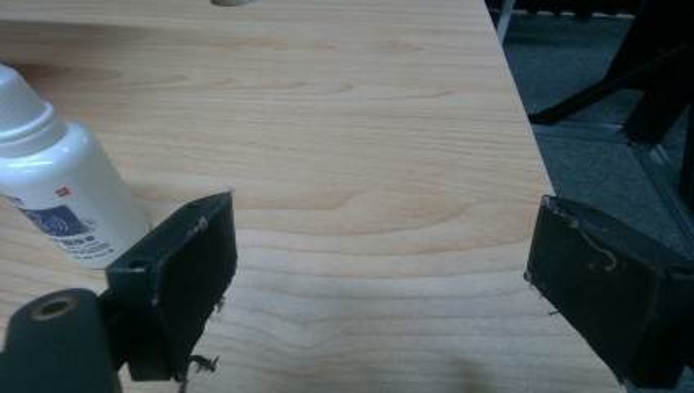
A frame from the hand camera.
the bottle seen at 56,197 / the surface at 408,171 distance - 142 millimetres
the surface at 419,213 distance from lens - 161 millimetres
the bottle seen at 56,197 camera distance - 110 millimetres
